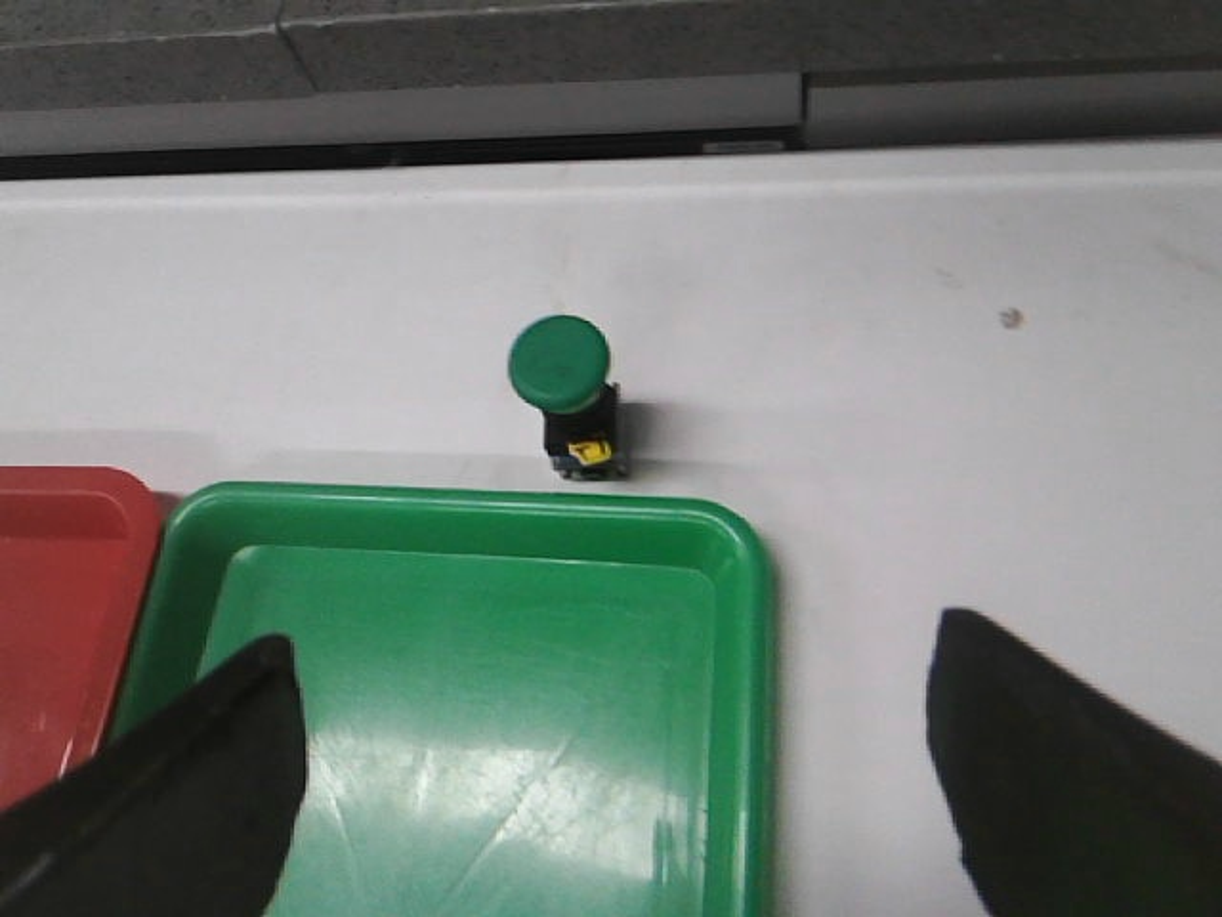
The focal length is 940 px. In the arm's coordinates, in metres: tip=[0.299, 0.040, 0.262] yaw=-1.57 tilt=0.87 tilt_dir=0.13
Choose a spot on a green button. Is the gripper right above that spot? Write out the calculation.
Green button: pixel (564, 381)
Spot straight below the gripper: (728, 856)
Error right in the image ~ -0.045 m
Error up in the image ~ 0.151 m
Image right, in the arm's axes = (cos(yaw), sin(yaw)) = (cos(-1.57), sin(-1.57)) = (0.001, -1.000)
Image up, in the arm's axes = (-sin(yaw), cos(yaw)) = (1.000, 0.001)
Move = error right * image right + error up * image up = -0.045 * (0.001, -1.000) + 0.151 * (1.000, 0.001) = (0.151, 0.045) m
New position = tip + move = (0.299, 0.040) + (0.151, 0.045) = (0.450, 0.085) m
Length of the move = sqrt(0.151**2 + 0.045**2) = 0.158 m
Lined up (within 0.02 m)? 0.158 >= 0.02, so no
